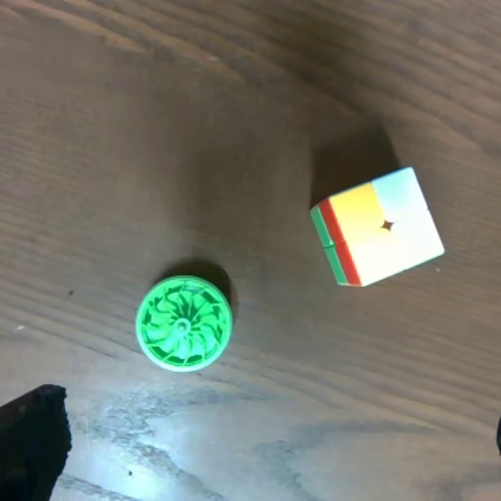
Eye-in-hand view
To back off from the multicoloured cube at 375,224, should the gripper head right or left in the camera's view?
Answer:
left
Which way do you tap the multicoloured cube at 375,224, left or right in this view, to open the gap between it and the green round toy?
Answer:
right
